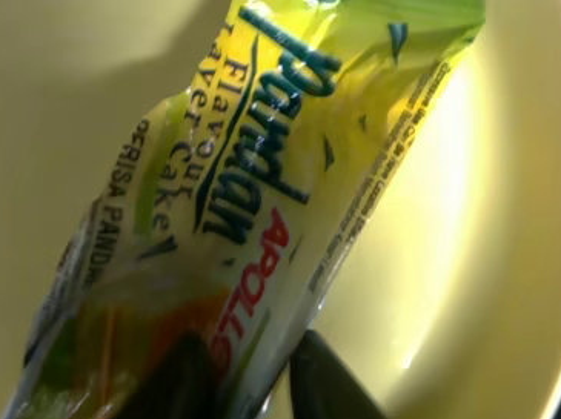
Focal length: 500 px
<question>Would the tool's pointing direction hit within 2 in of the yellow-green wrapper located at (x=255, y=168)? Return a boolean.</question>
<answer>true</answer>
